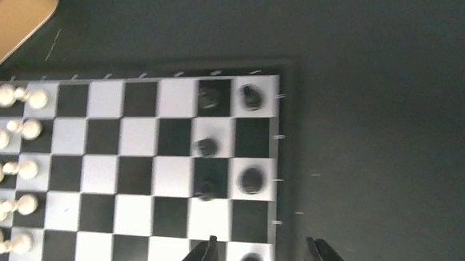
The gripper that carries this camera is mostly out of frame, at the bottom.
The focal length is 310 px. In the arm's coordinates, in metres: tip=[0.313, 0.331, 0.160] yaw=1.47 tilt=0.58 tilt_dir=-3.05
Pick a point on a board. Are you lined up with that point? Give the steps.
Board: pixel (120, 216)
Where the gripper would land: (284, 215)
Error right in the picture ≈ -0.131 m
Error up in the picture ≈ -0.003 m
Picture right, in the arm's axes = (cos(yaw), sin(yaw)) = (cos(1.47), sin(1.47)) = (0.101, 0.995)
Picture up, in the arm's axes = (-sin(yaw), cos(yaw)) = (-0.995, 0.101)
Move = error right · picture right + error up · picture up = -0.131 · (0.101, 0.995) + (-0.003) · (-0.995, 0.101) = (-0.010, -0.131) m
Target = tip + move = (0.313, 0.331) + (-0.010, -0.131) = (0.303, 0.200) m
Length of the move = √((-0.010)² + (-0.131)²) = 0.131 m
Lined up (within 0.02 m)? 0.131 ≥ 0.02, so no
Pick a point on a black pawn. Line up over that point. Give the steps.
Black pawn: pixel (251, 96)
Where the gripper would land: (284, 215)
Error right in the picture ≈ -0.023 m
Error up in the picture ≈ 0.088 m
Picture right, in the arm's axes = (cos(yaw), sin(yaw)) = (cos(1.47), sin(1.47)) = (0.101, 0.995)
Picture up, in the arm's axes = (-sin(yaw), cos(yaw)) = (-0.995, 0.101)
Move = error right · picture right + error up · picture up = -0.023 · (0.101, 0.995) + 0.088 · (-0.995, 0.101) = (-0.090, -0.014) m
Target = tip + move = (0.313, 0.331) + (-0.090, -0.014) = (0.223, 0.317) m
Length of the move = √((-0.090)² + (-0.014)²) = 0.091 m
Already lined up (within 0.02 m)? 0.091 ≥ 0.02, so no
